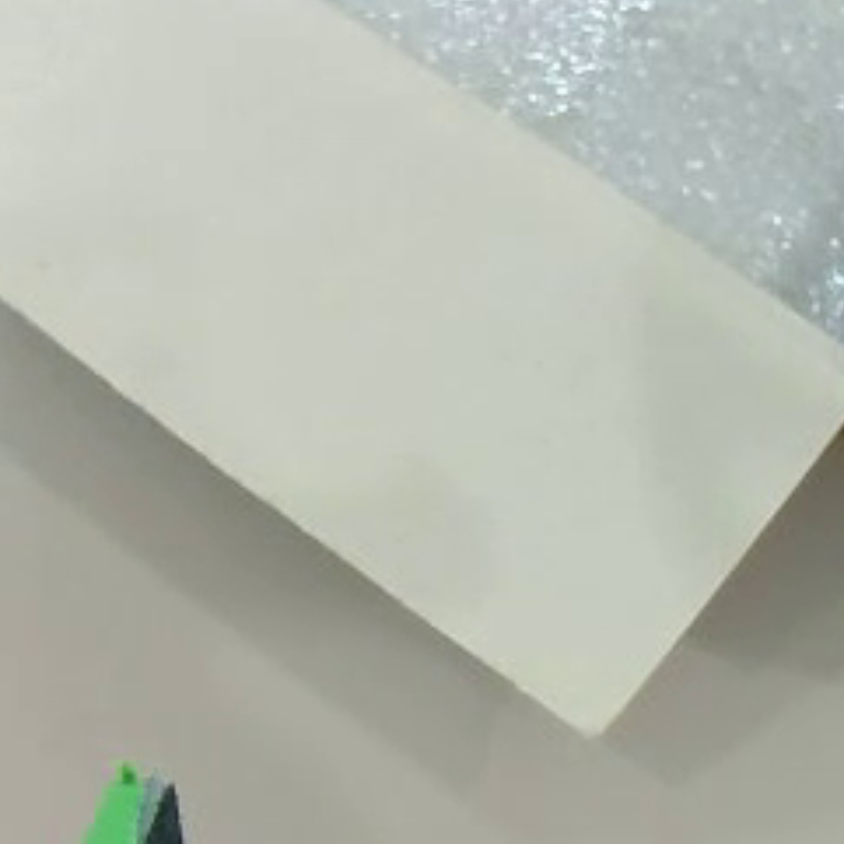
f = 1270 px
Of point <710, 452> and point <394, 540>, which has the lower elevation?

Point <394, 540>

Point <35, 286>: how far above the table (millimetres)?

49 mm

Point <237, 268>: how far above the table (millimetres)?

69 mm

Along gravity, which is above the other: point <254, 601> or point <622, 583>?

Point <622, 583>

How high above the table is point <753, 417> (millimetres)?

92 mm

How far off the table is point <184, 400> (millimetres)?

50 mm

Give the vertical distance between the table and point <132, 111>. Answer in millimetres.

78 mm

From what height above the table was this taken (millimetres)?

407 mm

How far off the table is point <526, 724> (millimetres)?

0 mm

